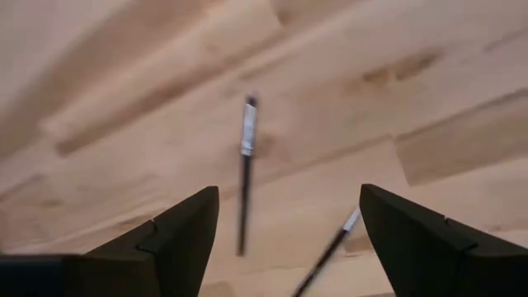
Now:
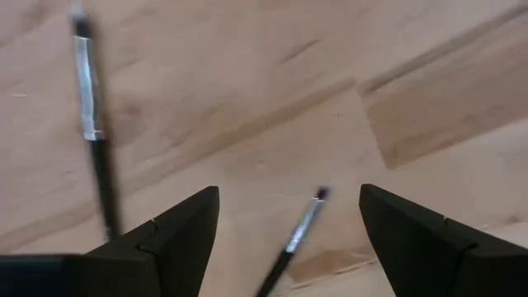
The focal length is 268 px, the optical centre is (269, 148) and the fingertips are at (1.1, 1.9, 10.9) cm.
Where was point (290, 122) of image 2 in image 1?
[353, 154]
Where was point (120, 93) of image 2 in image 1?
[263, 131]
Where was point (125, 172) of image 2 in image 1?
[257, 173]
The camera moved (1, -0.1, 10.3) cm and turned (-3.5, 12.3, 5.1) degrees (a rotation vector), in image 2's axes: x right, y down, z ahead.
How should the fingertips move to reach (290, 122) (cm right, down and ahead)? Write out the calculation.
Match in image 1: (353, 154)
Lens distortion: small
With the camera's turn undone = (353, 154) rotated by (3.5, -12.3, -5.1) degrees = (293, 133)
Shift in y = 133 - 122 = 11 px
Pixels from centre = 133 - 148 = -15 px
Depth = (focal length * move down - pixels from centre * move ahead) / shift = (268 * (-0.1) - (-15) * 10.3) / 11 = (-26.8 - (-154.5)) / 11 = 127.7 / 11 = 11.6 cm
Right of the camera = (x - centre x) * depth / focal length = (290 - 269) * 11.6 / 268 = 0.9 cm
Down from the camera = (y - centre y) * depth / focal length = (122 - 148) * 11.6 / 268 = -1.1 cm
From the fingertips = (right, down, depth) - fingertips = (0.9, -1.1, 11.6) - (1.1, 1.9, 10.9) = (-0.2, -3.0, 0.7) cm
Would closing now pinch that exact spot? no
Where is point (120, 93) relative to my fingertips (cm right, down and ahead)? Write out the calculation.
Match in image 1: (263, 131)
Lens distortion: small
With the camera's turn undone = (263, 131) rotated by (3.5, -12.3, -5.1) degrees = (202, 117)
Shift in x = 202 - 120 = 82 px
Pixels from centre = 202 - 269 = -67 px
Depth = (focal length * move right - pixels from centre * move ahead) / shift = (268 * 1 - (-67) * 10.3) / 82 = (268 - (-690.1)) / 82 = 958.1 / 82 = 11.7 cm
Right of the camera = (x - centre x) * depth / focal length = (120 - 269) * 11.7 / 268 = -6.5 cm
Down from the camera = (y - centre y) * depth / focal length = (93 - 148) * 11.7 / 268 = -2.4 cm
From the fingertips = (right, down, depth) - fingertips = (-6.5, -2.4, 11.7) - (1.1, 1.9, 10.9) = (-7.6, -4.3, 0.8) cm
Would closing now pinch that exact spot? no
